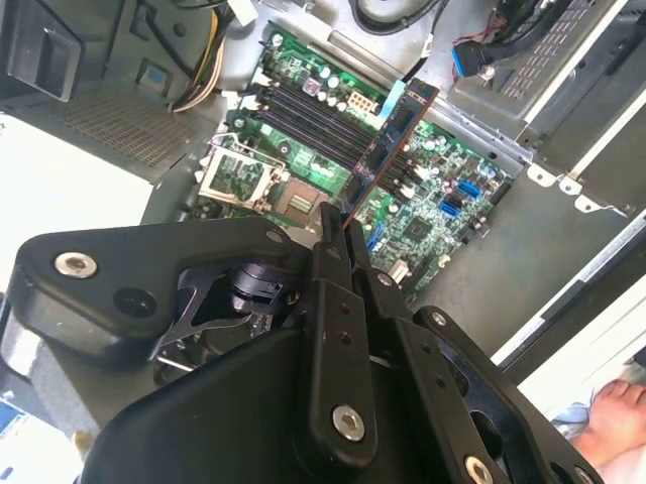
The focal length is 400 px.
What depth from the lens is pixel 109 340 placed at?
64 mm

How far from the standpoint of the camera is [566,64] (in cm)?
19.6

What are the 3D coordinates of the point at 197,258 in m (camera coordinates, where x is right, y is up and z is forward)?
(-0.028, -0.004, 0.088)

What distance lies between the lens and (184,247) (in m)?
0.089

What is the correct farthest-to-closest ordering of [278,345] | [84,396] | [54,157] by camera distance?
[54,157], [278,345], [84,396]

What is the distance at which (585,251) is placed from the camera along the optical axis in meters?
0.261

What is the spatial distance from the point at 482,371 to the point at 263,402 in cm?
5.9

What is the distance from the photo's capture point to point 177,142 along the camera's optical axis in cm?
27.3

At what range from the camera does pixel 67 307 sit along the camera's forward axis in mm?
63

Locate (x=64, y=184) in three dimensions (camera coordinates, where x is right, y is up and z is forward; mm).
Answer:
(-139, 31, 213)

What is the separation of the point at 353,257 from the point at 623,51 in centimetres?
32.7

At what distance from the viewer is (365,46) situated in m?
0.321

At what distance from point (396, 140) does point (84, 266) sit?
10.9 cm

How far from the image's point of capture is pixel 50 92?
0.633 feet

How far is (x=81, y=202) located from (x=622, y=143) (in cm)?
34.1

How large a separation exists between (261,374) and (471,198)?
1.092 ft

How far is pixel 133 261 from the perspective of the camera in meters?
0.077

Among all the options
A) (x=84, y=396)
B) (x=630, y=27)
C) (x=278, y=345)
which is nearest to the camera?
(x=84, y=396)

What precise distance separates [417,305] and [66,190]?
0.326m

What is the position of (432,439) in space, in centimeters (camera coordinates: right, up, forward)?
(1.9, -3.4, 6.7)

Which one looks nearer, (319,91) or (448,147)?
(319,91)

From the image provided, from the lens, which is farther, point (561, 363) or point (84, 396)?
point (561, 363)

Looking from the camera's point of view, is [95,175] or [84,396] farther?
[95,175]
